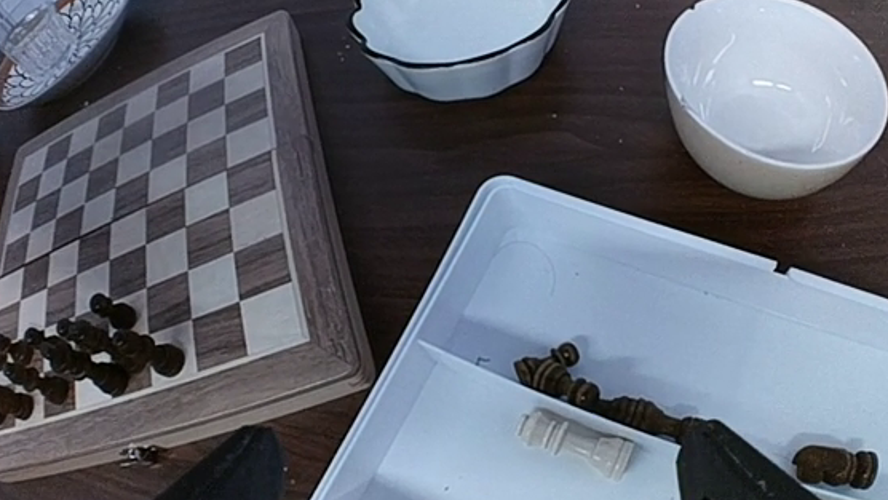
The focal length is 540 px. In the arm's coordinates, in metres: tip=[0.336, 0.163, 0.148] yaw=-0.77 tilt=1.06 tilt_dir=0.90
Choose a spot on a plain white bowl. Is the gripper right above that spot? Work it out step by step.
Plain white bowl: pixel (778, 99)
Where the gripper would land: (539, 490)
Gap right in the image ≈ 0.150 m
Gap up in the image ≈ 0.182 m
Image right, in the arm's axes = (cos(yaw), sin(yaw)) = (cos(-0.77), sin(-0.77)) = (0.718, -0.696)
Image up, in the arm's axes = (-sin(yaw), cos(yaw)) = (0.696, 0.718)
Move = gap right * image right + gap up * image up = 0.150 * (0.718, -0.696) + 0.182 * (0.696, 0.718) = (0.234, 0.026) m
Goal = tip + move = (0.336, 0.163) + (0.234, 0.026) = (0.570, 0.189) m
Distance to move = sqrt(0.234^2 + 0.026^2) = 0.235 m
Lined up (within 0.02 m)? 0.235 >= 0.02, so no
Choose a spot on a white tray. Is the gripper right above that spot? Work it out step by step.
White tray: pixel (685, 323)
Where the gripper would land: (539, 490)
Gap right in the image ≈ 0.070 m
Gap up in the image ≈ 0.068 m
Image right, in the arm's axes = (cos(yaw), sin(yaw)) = (cos(-0.77), sin(-0.77)) = (0.718, -0.696)
Image up, in the arm's axes = (-sin(yaw), cos(yaw)) = (0.696, 0.718)
Move = gap right * image right + gap up * image up = 0.070 * (0.718, -0.696) + 0.068 * (0.696, 0.718) = (0.098, 0.000) m
Goal = tip + move = (0.336, 0.163) + (0.098, 0.000) = (0.434, 0.163) m
Distance to move = sqrt(0.098^2 + 0.000^2) = 0.098 m
Lined up (within 0.02 m)? 0.098 >= 0.02, so no
